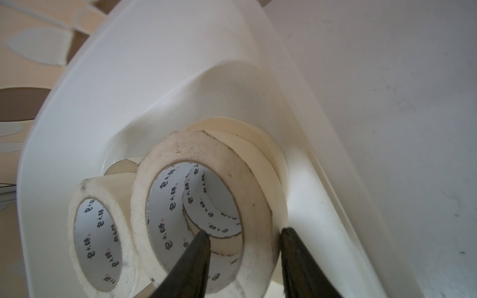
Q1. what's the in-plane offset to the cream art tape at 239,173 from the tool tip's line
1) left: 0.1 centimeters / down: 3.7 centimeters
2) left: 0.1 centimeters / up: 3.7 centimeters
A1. 2

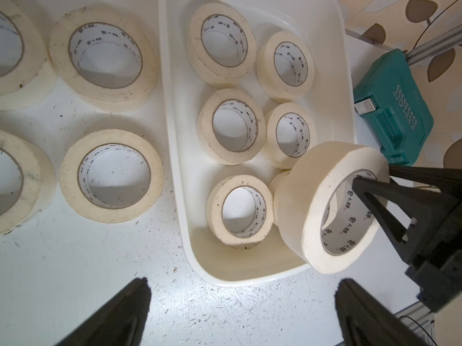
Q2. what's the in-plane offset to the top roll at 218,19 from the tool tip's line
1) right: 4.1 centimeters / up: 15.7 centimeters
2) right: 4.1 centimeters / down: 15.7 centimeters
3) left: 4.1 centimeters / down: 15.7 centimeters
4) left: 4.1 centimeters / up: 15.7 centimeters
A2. 4

